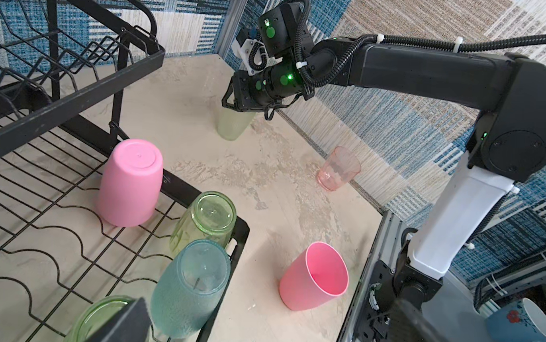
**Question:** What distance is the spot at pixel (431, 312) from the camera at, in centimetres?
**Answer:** 62.1

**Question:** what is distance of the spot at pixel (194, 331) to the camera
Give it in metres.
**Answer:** 0.342

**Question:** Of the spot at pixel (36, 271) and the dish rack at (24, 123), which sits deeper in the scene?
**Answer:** spot at pixel (36, 271)

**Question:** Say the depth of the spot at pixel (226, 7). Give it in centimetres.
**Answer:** 80.5

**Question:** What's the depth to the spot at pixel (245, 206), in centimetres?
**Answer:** 54.7

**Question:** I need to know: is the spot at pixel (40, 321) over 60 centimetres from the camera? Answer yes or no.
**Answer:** no

